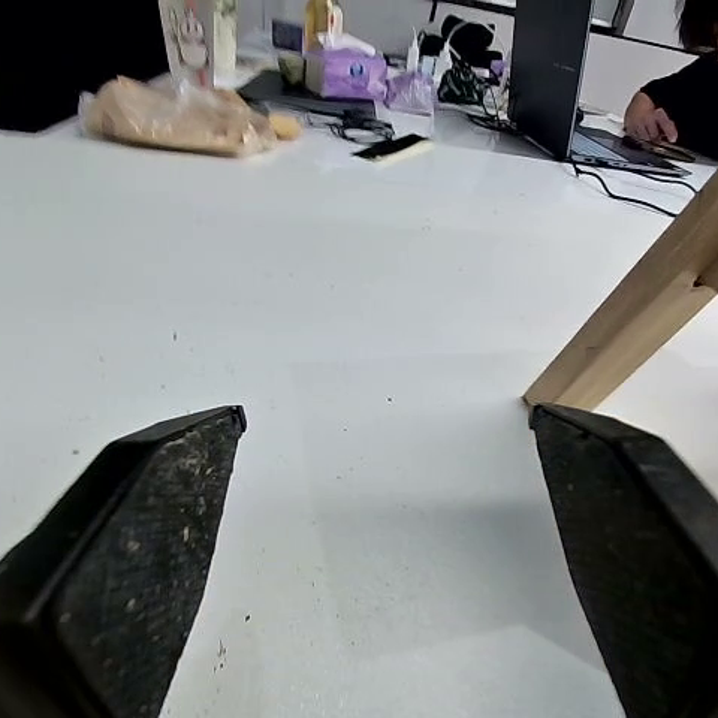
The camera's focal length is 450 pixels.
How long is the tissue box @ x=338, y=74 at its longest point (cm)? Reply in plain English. Around 15.4 cm, longest side.
